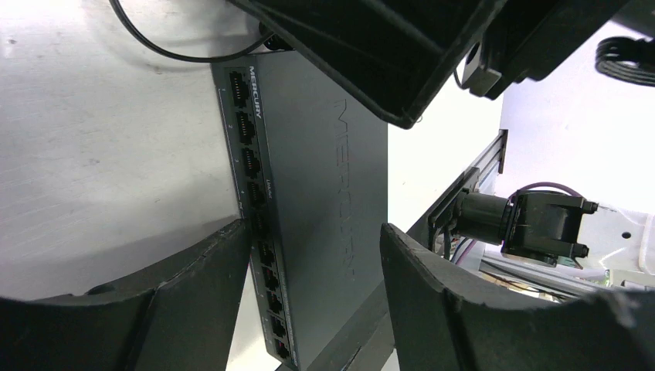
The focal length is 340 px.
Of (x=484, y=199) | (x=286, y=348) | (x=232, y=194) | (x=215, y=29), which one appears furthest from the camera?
(x=484, y=199)

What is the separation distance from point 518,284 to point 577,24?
76.6cm

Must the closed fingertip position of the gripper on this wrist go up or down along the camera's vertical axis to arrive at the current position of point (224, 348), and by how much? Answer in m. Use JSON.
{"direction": "down", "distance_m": 0.038}

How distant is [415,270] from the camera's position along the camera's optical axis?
3.52 inches

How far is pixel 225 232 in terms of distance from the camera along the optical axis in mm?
124

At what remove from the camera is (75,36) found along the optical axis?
3.65 inches

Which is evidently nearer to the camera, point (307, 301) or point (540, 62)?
point (540, 62)

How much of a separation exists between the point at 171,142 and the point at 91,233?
3.9 centimetres

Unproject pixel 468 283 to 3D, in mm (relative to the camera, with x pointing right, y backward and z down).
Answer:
(35, -81, 23)

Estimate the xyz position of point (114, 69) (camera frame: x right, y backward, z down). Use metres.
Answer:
(-0.065, -0.102, -0.037)

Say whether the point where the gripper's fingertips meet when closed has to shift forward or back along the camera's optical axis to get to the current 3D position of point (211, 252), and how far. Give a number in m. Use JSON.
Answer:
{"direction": "back", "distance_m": 0.046}

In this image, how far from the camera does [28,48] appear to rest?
0.280 feet

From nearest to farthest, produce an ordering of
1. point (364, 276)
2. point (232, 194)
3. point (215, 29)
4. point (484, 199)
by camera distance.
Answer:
point (215, 29) < point (232, 194) < point (364, 276) < point (484, 199)

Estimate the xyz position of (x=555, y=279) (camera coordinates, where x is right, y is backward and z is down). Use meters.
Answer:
(0.464, -0.667, 0.181)

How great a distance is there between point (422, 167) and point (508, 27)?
0.845 feet

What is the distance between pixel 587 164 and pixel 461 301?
700 mm

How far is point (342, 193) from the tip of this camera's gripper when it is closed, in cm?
3.3

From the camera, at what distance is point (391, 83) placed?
0.084 m

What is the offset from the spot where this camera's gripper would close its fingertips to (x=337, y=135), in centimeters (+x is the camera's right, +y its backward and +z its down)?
(1.1, -1.1, -4.3)

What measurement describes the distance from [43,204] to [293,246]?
8.8 centimetres

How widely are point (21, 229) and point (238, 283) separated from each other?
0.223 ft

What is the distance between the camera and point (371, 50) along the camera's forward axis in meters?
0.082

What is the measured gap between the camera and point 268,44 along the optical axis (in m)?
0.143

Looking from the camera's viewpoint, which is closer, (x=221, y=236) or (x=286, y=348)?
(x=221, y=236)

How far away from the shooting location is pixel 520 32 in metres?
0.077

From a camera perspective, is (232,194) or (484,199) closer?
(232,194)

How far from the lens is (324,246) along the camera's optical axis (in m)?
0.171
